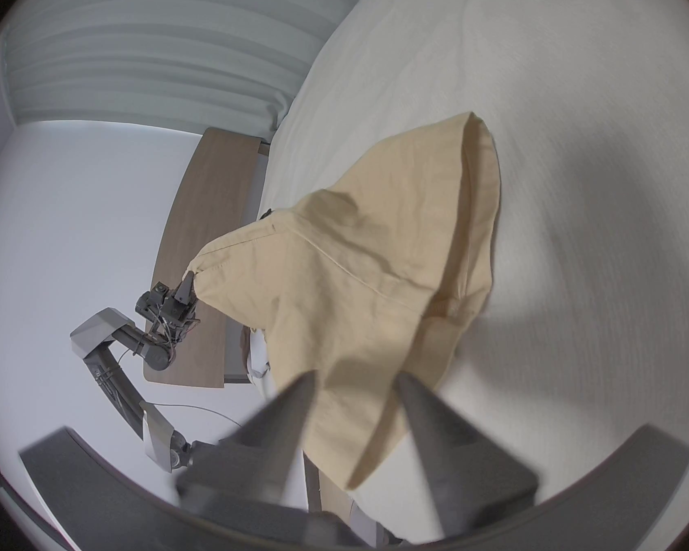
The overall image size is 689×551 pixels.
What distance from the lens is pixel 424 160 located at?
11.5 cm

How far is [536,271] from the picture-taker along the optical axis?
8.2 cm

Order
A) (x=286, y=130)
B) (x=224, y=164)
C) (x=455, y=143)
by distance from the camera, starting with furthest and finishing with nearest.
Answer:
(x=224, y=164)
(x=286, y=130)
(x=455, y=143)

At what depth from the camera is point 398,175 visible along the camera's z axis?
13.4 cm

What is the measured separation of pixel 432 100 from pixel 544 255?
0.525ft

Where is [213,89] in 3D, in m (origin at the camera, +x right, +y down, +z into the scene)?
(-0.760, -1.032, 0.818)

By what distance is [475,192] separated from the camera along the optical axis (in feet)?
0.347

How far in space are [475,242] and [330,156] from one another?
304mm

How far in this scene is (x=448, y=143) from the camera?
101 mm

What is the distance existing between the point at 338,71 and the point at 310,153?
0.239m

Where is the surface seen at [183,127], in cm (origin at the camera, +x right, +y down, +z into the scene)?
(-106.9, -94.2, 99.0)

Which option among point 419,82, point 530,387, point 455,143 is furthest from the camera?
point 419,82

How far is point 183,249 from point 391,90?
1.118 metres

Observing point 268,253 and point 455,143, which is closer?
point 455,143

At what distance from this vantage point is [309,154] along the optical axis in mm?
442

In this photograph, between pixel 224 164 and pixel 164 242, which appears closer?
pixel 164 242

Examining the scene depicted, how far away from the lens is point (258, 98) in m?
0.943

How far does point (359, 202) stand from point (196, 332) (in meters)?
1.021

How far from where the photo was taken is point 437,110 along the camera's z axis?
0.453 ft

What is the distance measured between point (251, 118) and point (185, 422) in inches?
66.32

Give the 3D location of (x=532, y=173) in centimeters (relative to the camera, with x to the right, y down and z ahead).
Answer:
(10.2, -5.5, 8.2)

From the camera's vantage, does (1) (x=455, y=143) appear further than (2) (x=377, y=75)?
No

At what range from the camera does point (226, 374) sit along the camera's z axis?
0.883 meters
